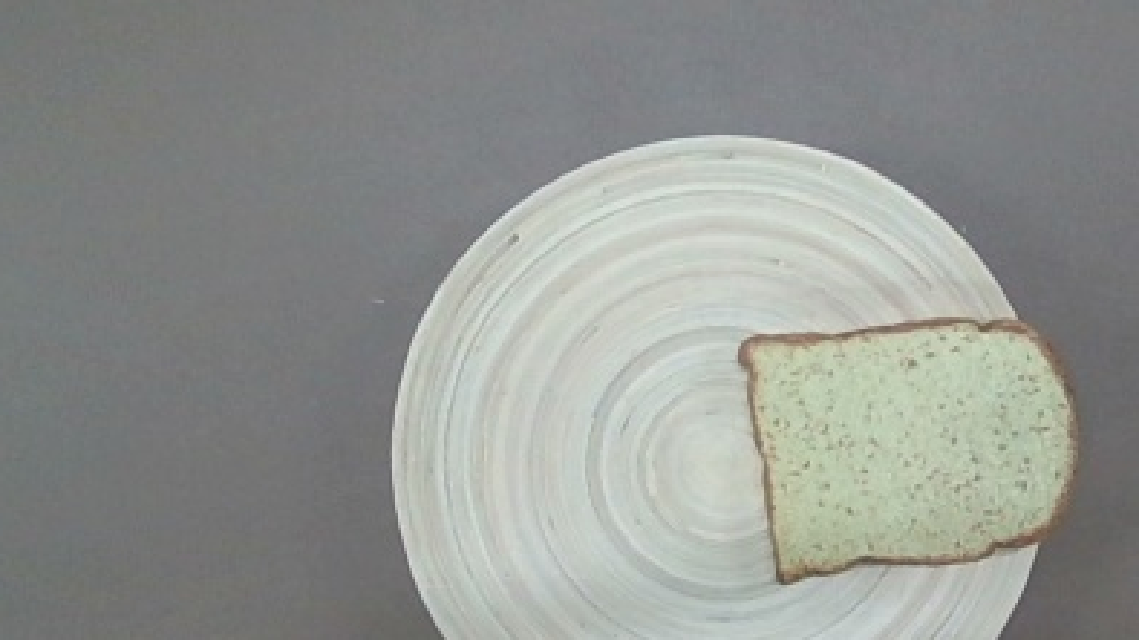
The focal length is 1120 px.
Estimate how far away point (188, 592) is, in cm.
55.4
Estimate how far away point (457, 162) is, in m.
0.528
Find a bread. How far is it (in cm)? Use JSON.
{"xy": [918, 439], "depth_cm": 50.1}
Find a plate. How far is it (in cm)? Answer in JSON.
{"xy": [572, 445], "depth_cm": 53.5}
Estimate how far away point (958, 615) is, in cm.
52.5
